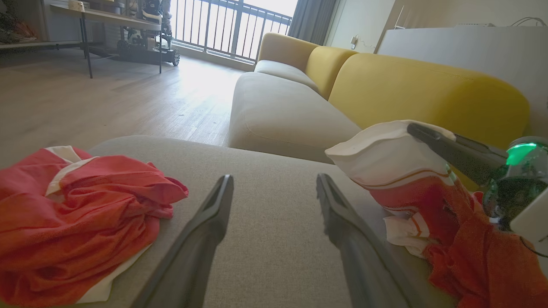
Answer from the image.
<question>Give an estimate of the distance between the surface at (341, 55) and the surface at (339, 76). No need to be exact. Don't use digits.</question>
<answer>Nineteen centimetres</answer>
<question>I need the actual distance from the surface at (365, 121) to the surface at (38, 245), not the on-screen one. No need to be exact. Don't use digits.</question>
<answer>One hundred six centimetres</answer>
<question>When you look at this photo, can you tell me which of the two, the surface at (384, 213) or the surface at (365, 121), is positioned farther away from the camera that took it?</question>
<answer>The surface at (365, 121)</answer>
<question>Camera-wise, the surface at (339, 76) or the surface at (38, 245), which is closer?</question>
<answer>The surface at (38, 245)</answer>
